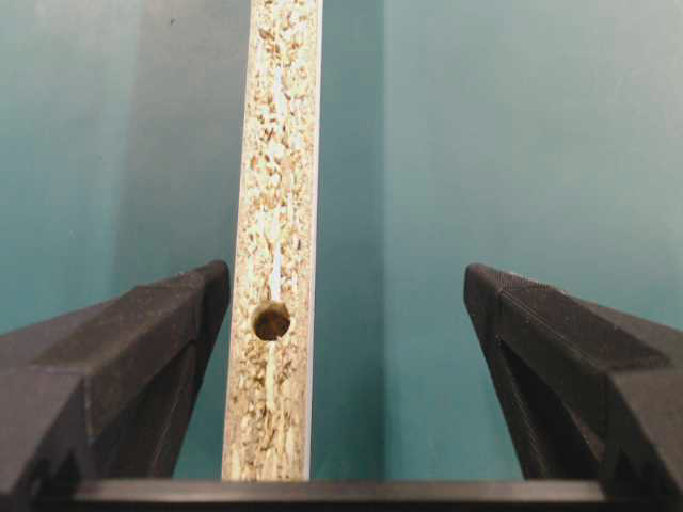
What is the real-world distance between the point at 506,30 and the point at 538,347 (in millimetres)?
124

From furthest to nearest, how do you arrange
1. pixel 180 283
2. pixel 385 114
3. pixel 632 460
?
pixel 385 114, pixel 180 283, pixel 632 460

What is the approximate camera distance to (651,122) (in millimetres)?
196

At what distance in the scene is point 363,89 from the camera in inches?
7.71

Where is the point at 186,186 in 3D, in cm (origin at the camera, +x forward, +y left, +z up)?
(18.7, 4.0, 1.8)

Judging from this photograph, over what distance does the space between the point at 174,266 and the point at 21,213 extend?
0.146 feet

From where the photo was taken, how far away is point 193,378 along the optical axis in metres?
0.13

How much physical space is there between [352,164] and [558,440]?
0.10 m

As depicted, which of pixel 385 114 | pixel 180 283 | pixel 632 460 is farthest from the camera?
pixel 385 114

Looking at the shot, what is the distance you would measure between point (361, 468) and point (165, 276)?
2.80 inches

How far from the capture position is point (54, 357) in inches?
3.31

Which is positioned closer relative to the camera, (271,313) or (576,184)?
(271,313)

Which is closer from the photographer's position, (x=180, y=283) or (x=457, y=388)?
(x=180, y=283)

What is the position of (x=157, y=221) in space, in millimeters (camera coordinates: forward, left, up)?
(185, 48, 8)

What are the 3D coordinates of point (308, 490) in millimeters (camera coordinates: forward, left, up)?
(69, 2, -24)

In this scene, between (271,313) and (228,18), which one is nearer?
(271,313)

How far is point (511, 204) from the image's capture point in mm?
189

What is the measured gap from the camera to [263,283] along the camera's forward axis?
5.07 inches

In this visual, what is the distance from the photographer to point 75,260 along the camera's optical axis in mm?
182

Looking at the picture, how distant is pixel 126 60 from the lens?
7.72 inches

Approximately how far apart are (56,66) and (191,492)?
162mm

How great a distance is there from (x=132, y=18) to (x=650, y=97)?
15.3cm

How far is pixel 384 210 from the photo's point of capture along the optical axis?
7.37 inches
